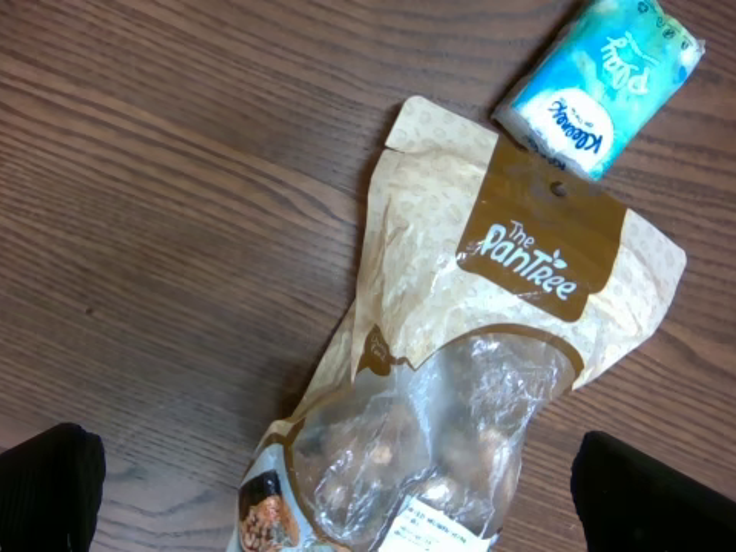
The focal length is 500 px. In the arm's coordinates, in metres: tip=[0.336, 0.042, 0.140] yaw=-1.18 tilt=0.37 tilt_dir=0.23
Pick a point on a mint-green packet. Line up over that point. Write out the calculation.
Mint-green packet: pixel (618, 63)
Going straight down, the gripper lands at: (311, 320)
Offset right in the image ≈ 0.127 m
Offset up in the image ≈ 0.114 m
Image right, in the arm's axes = (cos(yaw), sin(yaw)) = (cos(-1.18), sin(-1.18)) = (0.381, -0.925)
Image up, in the arm's axes = (-sin(yaw), cos(yaw)) = (0.925, 0.381)
Move = offset right × image right + offset up × image up = 0.127 × (0.381, -0.925) + 0.114 × (0.925, 0.381) = (0.154, -0.074) m
Target = tip + move = (0.336, 0.042) + (0.154, -0.074) = (0.490, -0.032) m
Length of the move = √(0.154² + (-0.074)²) = 0.171 m
Lined up already (within 0.02 m)? 0.171 ≥ 0.02, so no
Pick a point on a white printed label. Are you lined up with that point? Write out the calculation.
White printed label: pixel (414, 528)
Going straight down, the gripper lands at: (311, 320)
Offset right in the image ≈ 0.044 m
Offset up in the image ≈ -0.084 m
Image right, in the arm's axes = (cos(yaw), sin(yaw)) = (cos(-1.18), sin(-1.18)) = (0.381, -0.925)
Image up, in the arm's axes = (-sin(yaw), cos(yaw)) = (0.925, 0.381)
Move = offset right × image right + offset up × image up = 0.044 × (0.381, -0.925) + (-0.084) × (0.925, 0.381) = (-0.061, -0.073) m
Target = tip + move = (0.336, 0.042) + (-0.061, -0.073) = (0.275, -0.031) m
Length of the move = √((-0.061)² + (-0.073)²) = 0.095 m
Lined up (within 0.02 m)? 0.095 ≥ 0.02, so no
